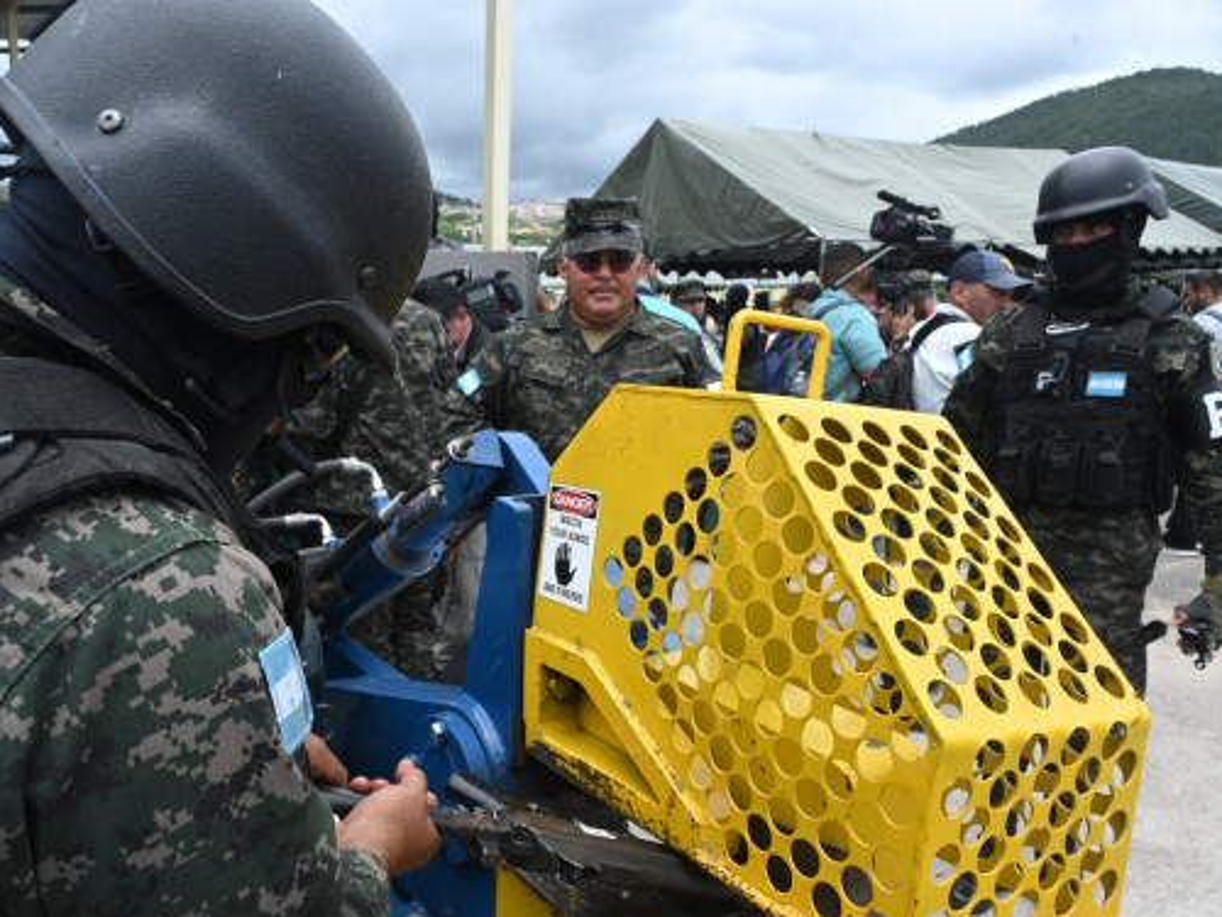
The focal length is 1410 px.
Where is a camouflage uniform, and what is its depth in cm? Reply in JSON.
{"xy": [1132, 529], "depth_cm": 287.4}
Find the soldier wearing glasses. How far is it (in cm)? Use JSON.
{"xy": [578, 341], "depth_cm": 333.3}
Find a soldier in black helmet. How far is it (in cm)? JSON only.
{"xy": [1105, 412], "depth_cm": 281.6}
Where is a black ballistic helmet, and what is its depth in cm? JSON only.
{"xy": [1098, 189], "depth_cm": 280.4}
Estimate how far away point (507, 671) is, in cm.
193.0
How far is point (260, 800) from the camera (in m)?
1.22
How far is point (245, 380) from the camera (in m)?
1.38
